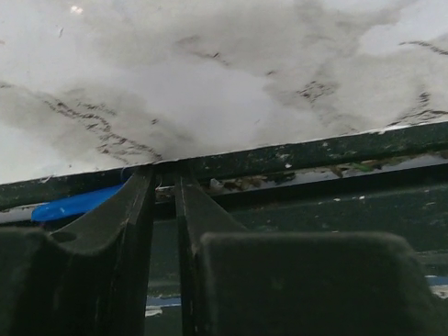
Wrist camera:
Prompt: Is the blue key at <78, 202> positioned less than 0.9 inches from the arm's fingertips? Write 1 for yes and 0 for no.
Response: 0

